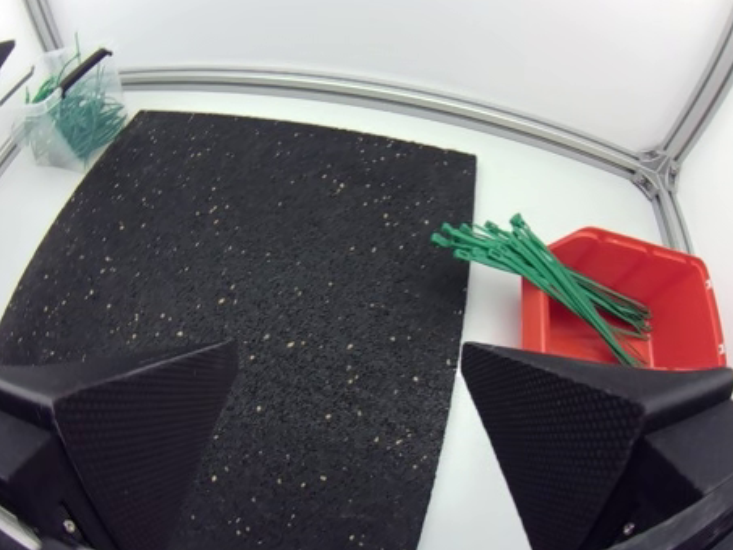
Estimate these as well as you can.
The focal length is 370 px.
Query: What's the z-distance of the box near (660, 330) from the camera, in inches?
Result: It's roughly 13.9 in from the lens.
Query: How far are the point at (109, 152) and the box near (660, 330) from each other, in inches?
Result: Straight line: 34.1 in.
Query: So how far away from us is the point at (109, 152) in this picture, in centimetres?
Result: Estimated at 48.6 cm.
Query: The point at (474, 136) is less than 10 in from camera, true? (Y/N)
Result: N
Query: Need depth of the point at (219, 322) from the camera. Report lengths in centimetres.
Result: 36.3 cm.
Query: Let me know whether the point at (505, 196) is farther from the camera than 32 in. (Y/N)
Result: N
